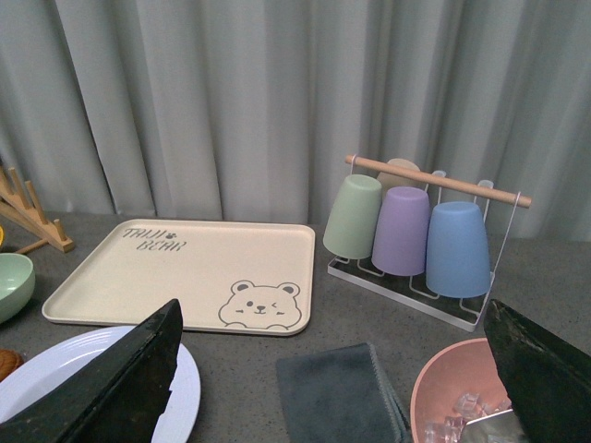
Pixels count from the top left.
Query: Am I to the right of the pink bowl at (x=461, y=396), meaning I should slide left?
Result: No.
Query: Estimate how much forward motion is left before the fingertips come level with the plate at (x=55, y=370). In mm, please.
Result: Roughly 196mm ahead of the tips.
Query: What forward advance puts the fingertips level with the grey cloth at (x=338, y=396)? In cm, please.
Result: Something like 17.5cm.
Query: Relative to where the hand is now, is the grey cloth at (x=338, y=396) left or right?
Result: Right.
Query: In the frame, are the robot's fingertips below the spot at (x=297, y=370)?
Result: No.
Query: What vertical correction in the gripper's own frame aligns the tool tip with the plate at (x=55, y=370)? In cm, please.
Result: Shift 27.6cm down.
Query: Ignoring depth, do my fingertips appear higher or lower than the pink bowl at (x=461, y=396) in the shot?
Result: The fingertips are higher in the shot.
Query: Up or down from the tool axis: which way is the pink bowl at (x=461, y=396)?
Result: The gripper should go down.
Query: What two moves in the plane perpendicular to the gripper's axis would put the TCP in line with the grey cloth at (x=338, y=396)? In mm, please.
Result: Shift 37mm right and 288mm down.
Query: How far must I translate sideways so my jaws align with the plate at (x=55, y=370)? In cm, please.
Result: 27.8cm left.
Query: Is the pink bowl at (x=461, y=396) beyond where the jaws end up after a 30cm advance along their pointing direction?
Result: No.
